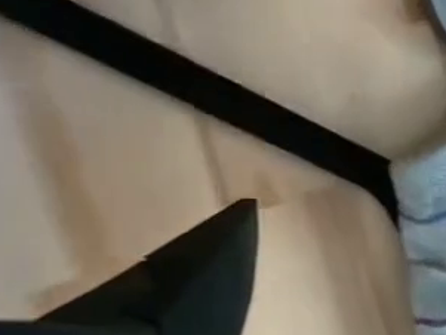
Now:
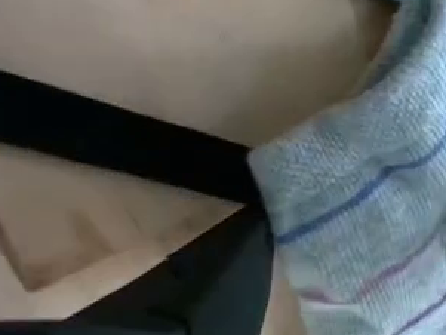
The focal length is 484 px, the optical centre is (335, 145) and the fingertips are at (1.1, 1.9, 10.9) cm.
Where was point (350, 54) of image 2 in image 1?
[441, 89]
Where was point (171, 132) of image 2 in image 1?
[331, 137]
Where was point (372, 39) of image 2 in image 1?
out of view
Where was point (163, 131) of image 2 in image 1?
[327, 136]
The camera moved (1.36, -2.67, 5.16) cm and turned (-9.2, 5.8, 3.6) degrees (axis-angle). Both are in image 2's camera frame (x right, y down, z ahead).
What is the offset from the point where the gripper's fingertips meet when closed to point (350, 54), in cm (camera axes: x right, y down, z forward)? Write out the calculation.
Match in image 1: (441, 89)
Lens distortion: small
With the camera's turn undone = (441, 89) rotated by (9.2, -5.8, -3.6) degrees = (387, 4)
Disparity in y = 4 - 54 = -50 px
Pixels from centre = 4 - 145 = -141 px
Depth = (focal length * move down - pixels from centre * move ahead) / disparity = (484 * (-2.67) - (-141) * 5.16) / (-50) = (-1292.28 - (-727.56)) / (-50) = -564.72 / (-50) = 11.3 cm
Right of the camera = (x - centre x) * depth / focal length = (350 - 335) * 11.3 / 484 = 0.4 cm
Down from the camera = (y - centre y) * depth / focal length = (54 - 145) * 11.3 / 484 = -2.1 cm
Offset = (right, down, depth) - fingertips = (0.4, -2.1, 11.3) - (1.1, 1.9, 10.9) = (-0.7, -4.0, 0.4) cm
Between the fingers? no
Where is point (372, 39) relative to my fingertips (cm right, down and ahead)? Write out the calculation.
Match in image 1: out of view, so can't triangulate
Depth by eye ~ 12.0 cm
Right of the camera = (x - centre x) * depth / focal length = (372 - 335) * 12.0 / 484 = 0.9 cm
Down from the camera = (y - centre y) * depth / focal length = (39 - 145) * 12.0 / 484 = -2.6 cm
Offset = (right, down, depth) - fingertips = (0.9, -2.6, 12.0) - (1.1, 1.9, 10.9) = (-0.2, -4.5, 1.1) cm
Between the fingers? no
